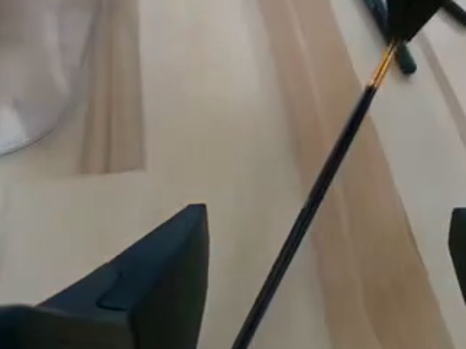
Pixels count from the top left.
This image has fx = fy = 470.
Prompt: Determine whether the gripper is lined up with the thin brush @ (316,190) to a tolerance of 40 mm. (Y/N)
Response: Y

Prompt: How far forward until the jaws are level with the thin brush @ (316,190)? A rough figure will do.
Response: Looks like 59 mm.

